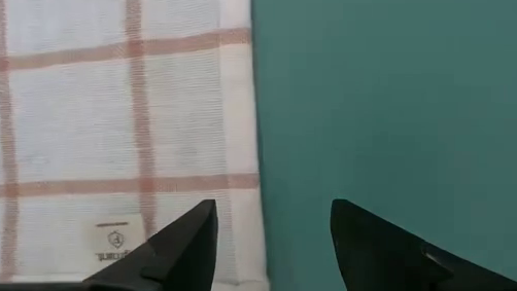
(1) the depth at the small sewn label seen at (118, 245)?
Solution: About 14.5 cm.
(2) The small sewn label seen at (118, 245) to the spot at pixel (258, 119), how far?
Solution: About 8.5 cm.
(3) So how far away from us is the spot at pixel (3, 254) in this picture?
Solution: About 14.8 cm.
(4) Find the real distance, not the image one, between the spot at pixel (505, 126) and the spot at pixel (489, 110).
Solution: About 0.8 cm.
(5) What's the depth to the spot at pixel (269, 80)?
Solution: About 14.0 cm.
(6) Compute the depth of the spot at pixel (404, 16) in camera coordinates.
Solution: About 13.5 cm.
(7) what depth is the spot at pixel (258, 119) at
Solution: About 14.1 cm.
